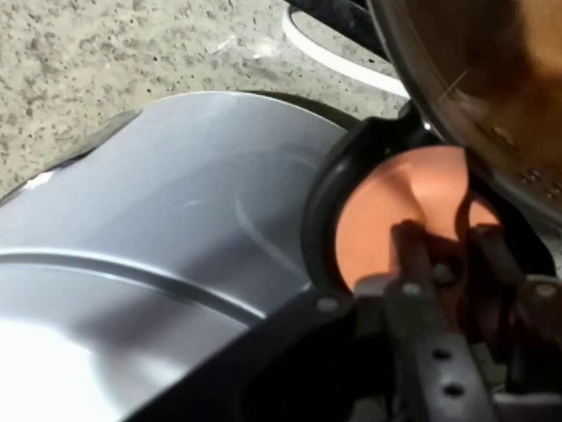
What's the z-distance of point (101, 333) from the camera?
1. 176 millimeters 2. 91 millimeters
1
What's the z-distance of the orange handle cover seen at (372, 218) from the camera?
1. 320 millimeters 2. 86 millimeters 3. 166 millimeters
3
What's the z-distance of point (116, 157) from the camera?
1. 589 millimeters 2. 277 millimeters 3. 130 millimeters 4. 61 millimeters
2
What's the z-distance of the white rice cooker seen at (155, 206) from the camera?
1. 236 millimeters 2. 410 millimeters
1
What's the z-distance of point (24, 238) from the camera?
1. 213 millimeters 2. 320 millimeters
1
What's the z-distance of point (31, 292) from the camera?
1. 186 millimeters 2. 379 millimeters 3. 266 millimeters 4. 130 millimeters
1
